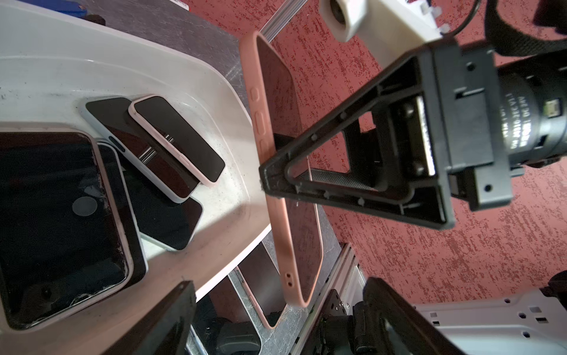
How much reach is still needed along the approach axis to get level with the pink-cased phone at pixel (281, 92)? Around 8.0 cm forward.
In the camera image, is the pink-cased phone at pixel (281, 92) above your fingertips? Yes.
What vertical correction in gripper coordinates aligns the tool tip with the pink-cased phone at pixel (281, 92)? You'd move 7.4 cm up.
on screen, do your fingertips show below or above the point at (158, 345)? In the image, the fingertips are above the point at (158, 345).
